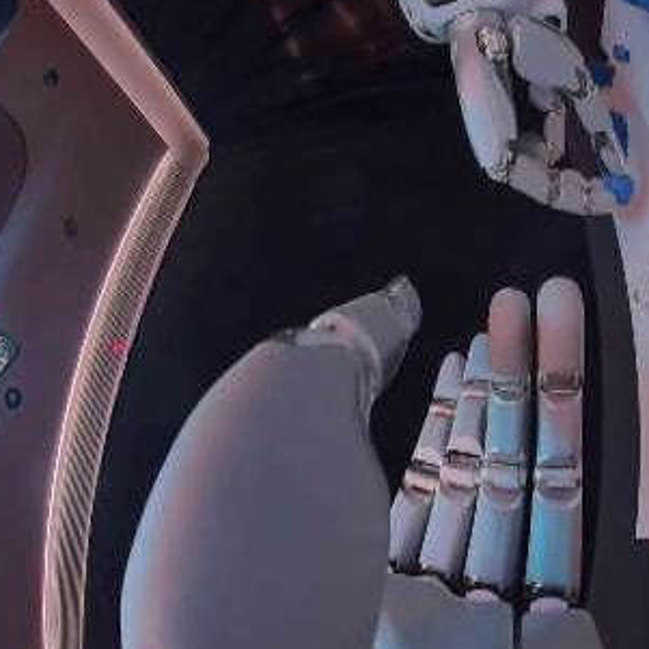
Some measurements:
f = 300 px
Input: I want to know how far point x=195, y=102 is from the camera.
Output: 138.4 centimetres.
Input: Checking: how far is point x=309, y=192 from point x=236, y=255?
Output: 30.7 centimetres.
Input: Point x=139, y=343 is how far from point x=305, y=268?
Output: 79.5 centimetres.
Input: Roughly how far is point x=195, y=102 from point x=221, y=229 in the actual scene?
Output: 76.7 centimetres.
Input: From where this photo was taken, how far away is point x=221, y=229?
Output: 114.7 centimetres.
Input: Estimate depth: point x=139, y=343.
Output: 111.4 centimetres.
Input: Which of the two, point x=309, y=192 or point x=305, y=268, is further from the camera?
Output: Point x=309, y=192.
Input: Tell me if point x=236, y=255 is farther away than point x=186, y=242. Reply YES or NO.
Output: NO.
